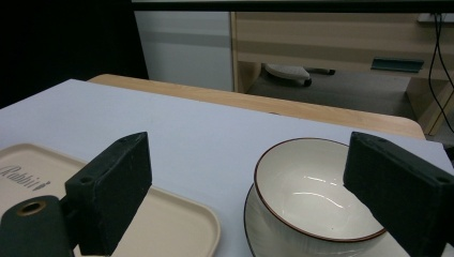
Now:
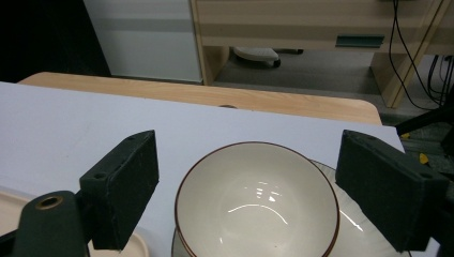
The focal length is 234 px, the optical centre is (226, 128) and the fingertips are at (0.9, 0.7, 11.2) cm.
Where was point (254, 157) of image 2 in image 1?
[314, 151]
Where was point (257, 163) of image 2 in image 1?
[316, 156]
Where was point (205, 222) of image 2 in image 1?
[271, 201]
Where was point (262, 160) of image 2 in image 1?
[321, 154]
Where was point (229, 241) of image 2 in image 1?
[291, 220]
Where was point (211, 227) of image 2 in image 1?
[276, 207]
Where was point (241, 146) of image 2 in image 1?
[304, 140]
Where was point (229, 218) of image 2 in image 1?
[290, 203]
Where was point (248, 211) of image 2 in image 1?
[307, 198]
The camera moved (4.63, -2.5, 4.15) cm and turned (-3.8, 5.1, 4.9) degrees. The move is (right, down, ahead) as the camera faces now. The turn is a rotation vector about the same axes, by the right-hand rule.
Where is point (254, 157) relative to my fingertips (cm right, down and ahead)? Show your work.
In image 1: (314, 151)
Lens distortion: small
Without the rotation = (314, 151) rotated by (3.8, -5.1, -4.9) degrees = (292, 129)
Disparity in x = 292 - 254 = 38 px
Pixels from centre = 292 - 226 = 66 px
Depth = (focal length * move right - pixels from centre * move ahead) / disparity = (234 * 4.63 - 66 * 4.15) / 38 = (1083.42 - 273.9) / 38 = 809.52 / 38 = 21.3 cm
Right of the camera = (x - centre x) * depth / focal length = (254 - 226) * 21.3 / 234 = 2.5 cm
Down from the camera = (y - centre y) * depth / focal length = (157 - 128) * 21.3 / 234 = 2.6 cm
Offset = (right, down, depth) - fingertips = (2.5, 2.6, 21.3) - (0.9, 0.7, 11.2) = (1.6, 1.9, 10.1) cm
Between the fingers? no
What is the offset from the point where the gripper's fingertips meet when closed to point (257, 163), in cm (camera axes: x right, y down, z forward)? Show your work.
In image 1: (316, 156)
Lens distortion: small
Without the rotation = (316, 156) rotated by (3.8, -5.1, -4.9) degrees = (294, 133)
Disparity in x = 294 - 257 = 37 px
Pixels from centre = 294 - 226 = 68 px
Depth = (focal length * move right - pixels from centre * move ahead) / disparity = (234 * 4.63 - 68 * 4.15) / 37 = (1083.42 - 282.2) / 37 = 801.22 / 37 = 21.7 cm
Right of the camera = (x - centre x) * depth / focal length = (257 - 226) * 21.7 / 234 = 2.9 cm
Down from the camera = (y - centre y) * depth / focal length = (163 - 128) * 21.7 / 234 = 3.2 cm
Offset = (right, down, depth) - fingertips = (2.9, 3.2, 21.7) - (0.9, 0.7, 11.2) = (2.0, 2.5, 10.5) cm
Between the fingers? no
